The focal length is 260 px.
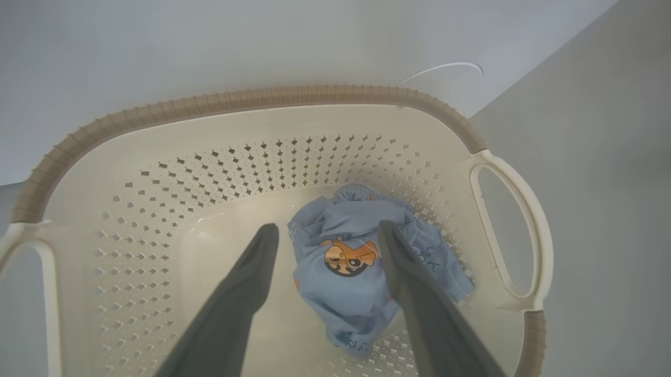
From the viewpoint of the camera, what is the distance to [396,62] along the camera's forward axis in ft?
0.659

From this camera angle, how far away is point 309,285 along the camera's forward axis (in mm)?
214

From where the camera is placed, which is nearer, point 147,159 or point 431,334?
point 431,334

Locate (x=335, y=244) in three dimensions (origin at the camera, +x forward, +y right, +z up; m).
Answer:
(0.210, 0.000, -0.036)

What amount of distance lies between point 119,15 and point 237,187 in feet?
0.561

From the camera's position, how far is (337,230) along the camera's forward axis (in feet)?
0.702

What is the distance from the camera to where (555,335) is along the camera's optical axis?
12.72 inches

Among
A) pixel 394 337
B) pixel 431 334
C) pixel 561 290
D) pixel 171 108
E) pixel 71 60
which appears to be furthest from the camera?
pixel 561 290

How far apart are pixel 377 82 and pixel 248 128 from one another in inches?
4.55

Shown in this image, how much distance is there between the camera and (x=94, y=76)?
0.460 ft

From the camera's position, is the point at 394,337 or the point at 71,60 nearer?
the point at 71,60

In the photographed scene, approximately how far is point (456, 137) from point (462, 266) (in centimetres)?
10.8

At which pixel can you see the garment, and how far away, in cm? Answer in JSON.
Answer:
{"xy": [346, 272], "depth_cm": 20.5}

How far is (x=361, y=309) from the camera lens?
21.1 cm

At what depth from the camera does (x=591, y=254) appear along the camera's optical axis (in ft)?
1.200

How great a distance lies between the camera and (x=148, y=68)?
147mm

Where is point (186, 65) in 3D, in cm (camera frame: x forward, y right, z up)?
(15.2, -9.1, 8.3)

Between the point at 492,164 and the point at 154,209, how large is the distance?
0.928ft
